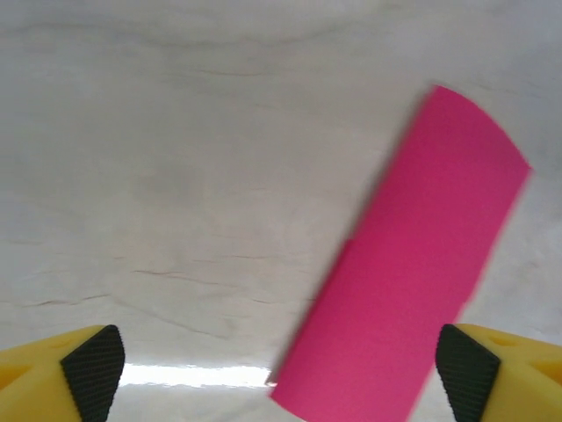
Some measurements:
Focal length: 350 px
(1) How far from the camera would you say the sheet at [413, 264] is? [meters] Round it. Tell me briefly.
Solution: That's 0.20 meters.
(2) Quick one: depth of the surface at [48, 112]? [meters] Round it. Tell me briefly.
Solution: Roughly 0.15 meters.
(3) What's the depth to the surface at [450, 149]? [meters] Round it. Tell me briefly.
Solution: I'd estimate 0.21 meters.
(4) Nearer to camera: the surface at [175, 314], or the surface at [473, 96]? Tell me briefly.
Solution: Looks like the surface at [175, 314].
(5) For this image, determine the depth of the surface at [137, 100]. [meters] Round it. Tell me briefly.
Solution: It's roughly 0.16 meters from the lens.
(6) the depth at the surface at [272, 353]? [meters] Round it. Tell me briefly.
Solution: I'd say 0.18 meters.
